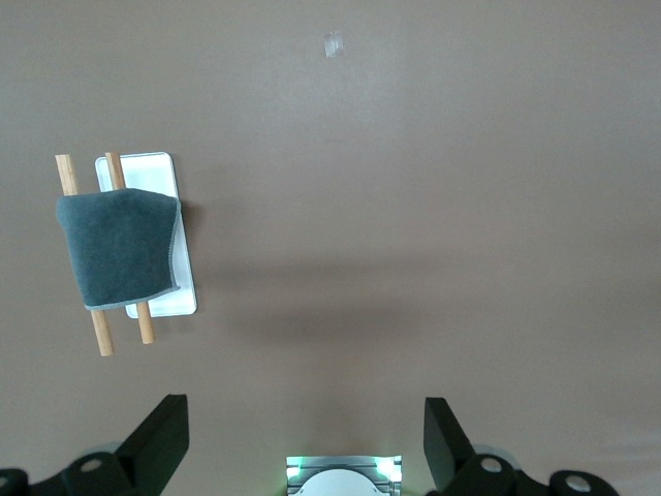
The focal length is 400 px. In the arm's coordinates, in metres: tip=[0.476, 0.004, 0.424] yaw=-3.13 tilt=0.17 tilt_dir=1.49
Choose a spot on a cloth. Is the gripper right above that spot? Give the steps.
Cloth: at (120, 231)
Spot straight below the gripper: (330, 218)
Offset right in the image ~ -0.246 m
Offset up in the image ~ 0.011 m, ignoring height (the point only appears below the landing spot because of the viewpoint)
Image right, in the arm's axes = (cos(yaw), sin(yaw)) = (cos(-3.13), sin(-3.13)) = (-1.000, -0.012)
Image up, in the arm's axes = (-sin(yaw), cos(yaw)) = (0.012, -1.000)
Move = offset right * image right + offset up * image up = -0.246 * (-1.000, -0.012) + 0.011 * (0.012, -1.000) = (0.246, -0.008) m
Goal = tip + move = (0.476, 0.004) + (0.246, -0.008) = (0.722, -0.004) m
Length of the move = sqrt(0.246**2 + (-0.008)**2) = 0.246 m
Lined up (within 0.02 m)? 0.246 >= 0.02, so no
